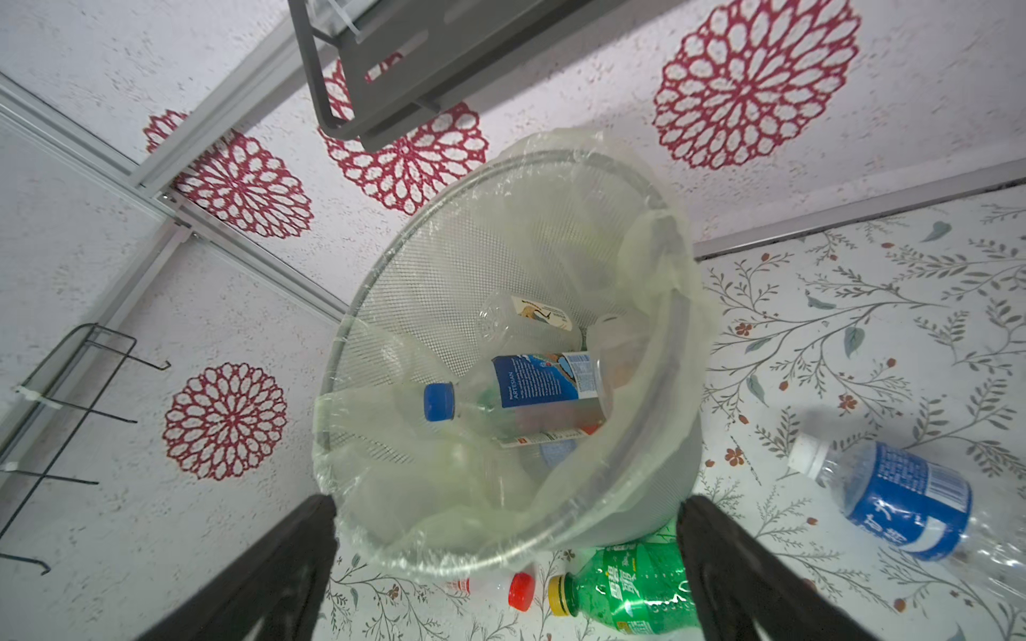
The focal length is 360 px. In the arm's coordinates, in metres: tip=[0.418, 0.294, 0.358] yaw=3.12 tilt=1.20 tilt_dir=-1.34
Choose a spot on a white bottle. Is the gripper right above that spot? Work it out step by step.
White bottle: pixel (903, 497)
Spot straight below the gripper: (713, 586)
Offset right in the image: about 0.141 m
Offset up in the image: about 0.041 m
Image right, in the arm's axes = (cos(yaw), sin(yaw)) = (cos(3.12), sin(3.12)) = (-1.000, 0.022)
Image up, in the arm's axes = (-sin(yaw), cos(yaw)) = (-0.022, -1.000)
Move = offset right * image right + offset up * image up = 0.141 * (-1.000, 0.022) + 0.041 * (-0.022, -1.000) = (-0.142, -0.038) m
New position = tip + move = (0.418, 0.294) + (-0.142, -0.038) = (0.276, 0.256) m
Distance to move = sqrt((-0.142)^2 + (-0.038)^2) = 0.147 m
Lined up (within 0.02 m)? 0.147 >= 0.02, so no
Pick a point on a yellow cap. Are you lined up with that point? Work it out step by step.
Yellow cap: pixel (557, 599)
Spot straight below the gripper: (713, 586)
Offset right in the image: about -0.131 m
Offset up in the image: about -0.010 m
Image right, in the arm's axes = (cos(yaw), sin(yaw)) = (cos(3.12), sin(3.12)) = (-1.000, 0.022)
Image up, in the arm's axes = (-sin(yaw), cos(yaw)) = (-0.022, -1.000)
Move = offset right * image right + offset up * image up = -0.131 * (-1.000, 0.022) + (-0.010) * (-0.022, -1.000) = (0.131, 0.007) m
New position = tip + move = (0.418, 0.294) + (0.131, 0.007) = (0.549, 0.301) m
Distance to move = sqrt(0.131^2 + 0.007^2) = 0.131 m
Lined up (within 0.02 m)? 0.131 >= 0.02, so no
